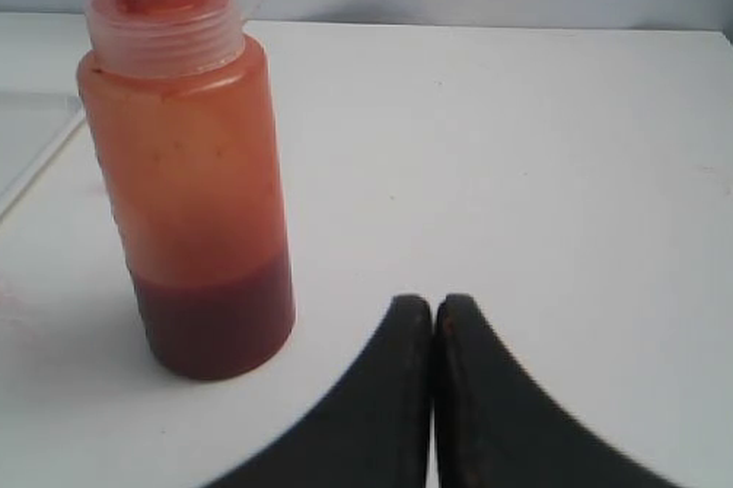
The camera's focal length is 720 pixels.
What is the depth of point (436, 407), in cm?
10.5
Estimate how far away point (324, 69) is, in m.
0.621
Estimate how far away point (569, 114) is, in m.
0.558
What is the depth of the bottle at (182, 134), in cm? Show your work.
Actual size ≈ 6.7 cm
Edges: (98, 158), (272, 110)
Size in the image = √((272 - 98)² + (158 - 110)²) = 180 px
Depth = focal length · actual size / size in the image = 720 · 6.7 / 180 = 26.8 cm
